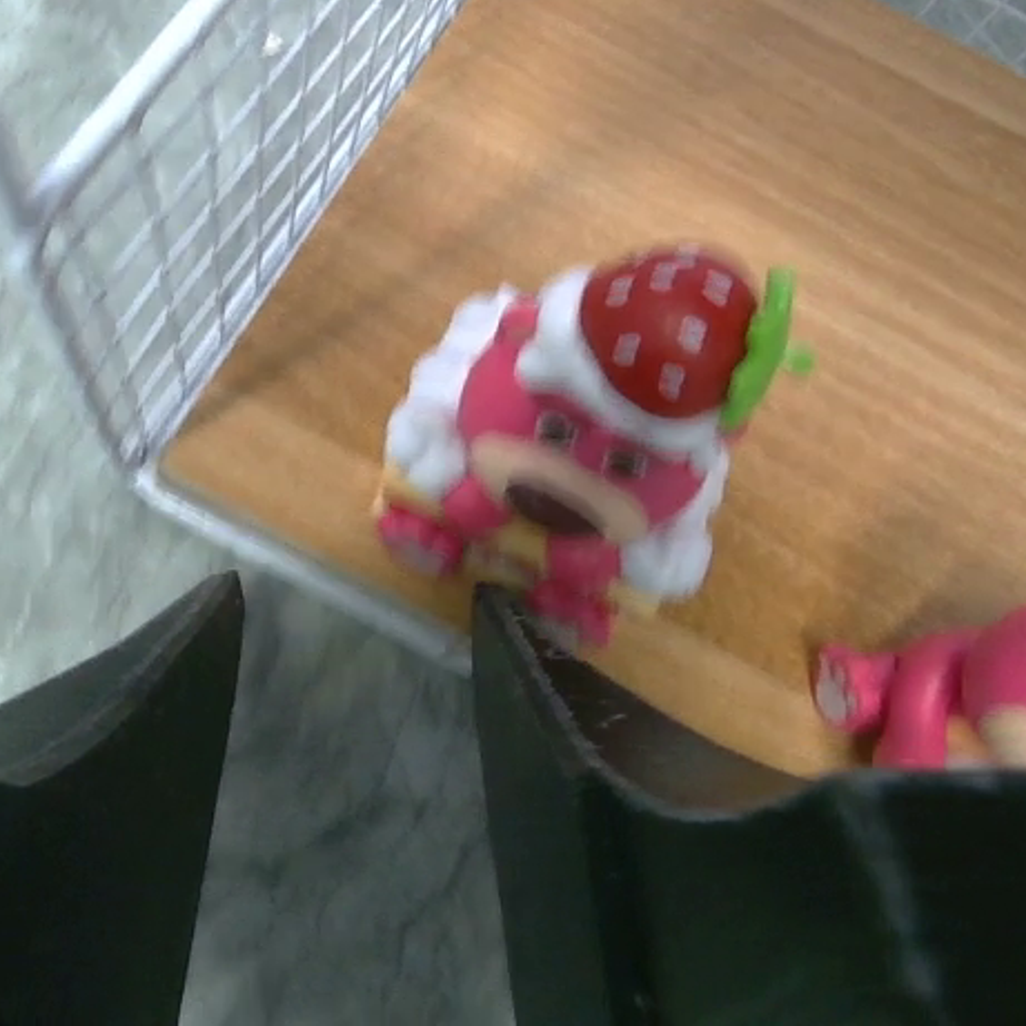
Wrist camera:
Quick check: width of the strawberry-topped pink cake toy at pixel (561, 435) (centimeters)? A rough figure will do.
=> 5 centimeters
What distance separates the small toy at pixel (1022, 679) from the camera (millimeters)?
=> 120 millimeters
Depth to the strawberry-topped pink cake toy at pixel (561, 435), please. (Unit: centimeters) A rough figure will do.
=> 11 centimeters
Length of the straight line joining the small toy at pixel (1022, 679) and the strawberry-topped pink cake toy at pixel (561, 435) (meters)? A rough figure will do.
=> 0.07 meters
